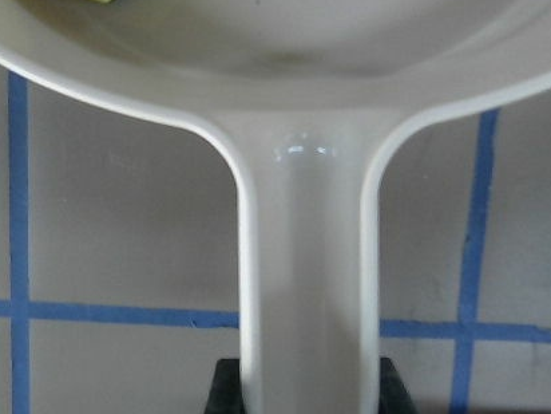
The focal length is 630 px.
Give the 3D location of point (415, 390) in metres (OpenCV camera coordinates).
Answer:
(0.076, 0.099, 0.335)

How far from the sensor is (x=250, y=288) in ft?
0.452

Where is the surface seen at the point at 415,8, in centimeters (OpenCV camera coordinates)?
(4.2, -5.9, 19.2)

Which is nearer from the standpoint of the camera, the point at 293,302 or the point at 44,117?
the point at 293,302

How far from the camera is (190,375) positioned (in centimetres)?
33.2

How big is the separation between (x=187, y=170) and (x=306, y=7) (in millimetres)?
144

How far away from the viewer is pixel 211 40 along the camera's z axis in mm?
193

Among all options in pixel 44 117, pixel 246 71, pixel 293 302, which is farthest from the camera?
pixel 44 117

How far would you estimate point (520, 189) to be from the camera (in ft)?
1.065

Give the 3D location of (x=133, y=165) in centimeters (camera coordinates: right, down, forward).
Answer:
(-7.3, -2.1, 31.9)

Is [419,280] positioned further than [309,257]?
Yes

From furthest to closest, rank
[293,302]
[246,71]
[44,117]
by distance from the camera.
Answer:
[44,117]
[246,71]
[293,302]

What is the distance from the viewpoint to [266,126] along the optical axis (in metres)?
0.142

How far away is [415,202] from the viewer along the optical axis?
12.76 inches

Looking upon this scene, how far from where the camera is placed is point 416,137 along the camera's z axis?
1.052 feet

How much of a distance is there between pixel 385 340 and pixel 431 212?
0.072m

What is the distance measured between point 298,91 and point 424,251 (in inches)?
6.60

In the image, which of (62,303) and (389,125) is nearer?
(389,125)

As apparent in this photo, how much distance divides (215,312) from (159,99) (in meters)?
0.192

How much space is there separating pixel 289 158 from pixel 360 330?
4.1 centimetres

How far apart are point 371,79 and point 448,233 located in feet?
0.511

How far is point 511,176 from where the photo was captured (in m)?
0.324

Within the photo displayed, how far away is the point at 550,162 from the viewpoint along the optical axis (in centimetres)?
32.4
